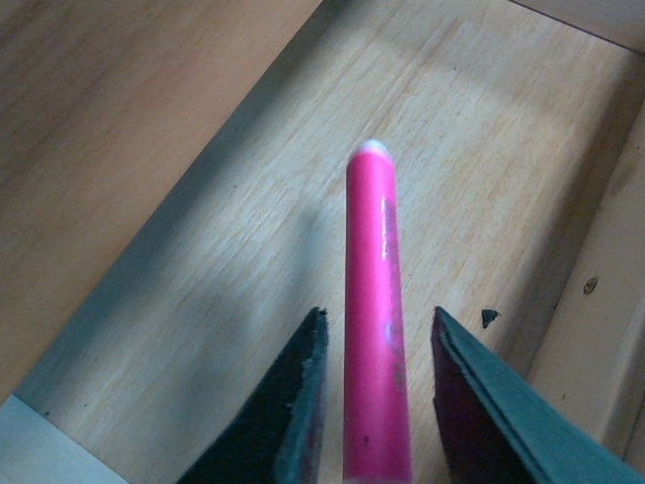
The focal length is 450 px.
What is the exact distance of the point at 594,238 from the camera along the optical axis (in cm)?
21.8

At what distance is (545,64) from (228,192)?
21.0 centimetres

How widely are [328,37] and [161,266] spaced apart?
176 millimetres

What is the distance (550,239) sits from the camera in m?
0.23

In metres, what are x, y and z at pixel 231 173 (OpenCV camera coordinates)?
(-0.051, -0.039, 0.252)

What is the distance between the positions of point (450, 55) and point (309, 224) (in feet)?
0.48

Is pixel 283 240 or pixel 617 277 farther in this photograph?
pixel 283 240

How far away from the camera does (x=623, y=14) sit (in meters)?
0.26

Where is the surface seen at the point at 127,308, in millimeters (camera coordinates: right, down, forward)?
(-98, 33, 225)

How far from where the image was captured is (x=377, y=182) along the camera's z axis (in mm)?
129

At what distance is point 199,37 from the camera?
99mm

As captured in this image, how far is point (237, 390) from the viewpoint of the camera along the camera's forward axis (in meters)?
0.21

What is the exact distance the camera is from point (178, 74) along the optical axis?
99 millimetres

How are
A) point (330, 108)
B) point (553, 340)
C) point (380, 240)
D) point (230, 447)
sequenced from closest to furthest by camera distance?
point (230, 447), point (380, 240), point (553, 340), point (330, 108)

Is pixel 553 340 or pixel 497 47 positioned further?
pixel 497 47

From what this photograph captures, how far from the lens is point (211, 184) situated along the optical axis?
249 mm

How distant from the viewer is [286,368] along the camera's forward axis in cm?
7.8

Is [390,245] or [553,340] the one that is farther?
[553,340]

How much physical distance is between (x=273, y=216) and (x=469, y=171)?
0.11 metres

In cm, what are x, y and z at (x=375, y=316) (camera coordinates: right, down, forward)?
(1.3, 1.8, 10.8)

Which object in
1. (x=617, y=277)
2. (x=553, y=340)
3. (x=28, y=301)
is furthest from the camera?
(x=553, y=340)

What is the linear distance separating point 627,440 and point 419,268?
119 millimetres

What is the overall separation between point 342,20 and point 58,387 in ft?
0.87
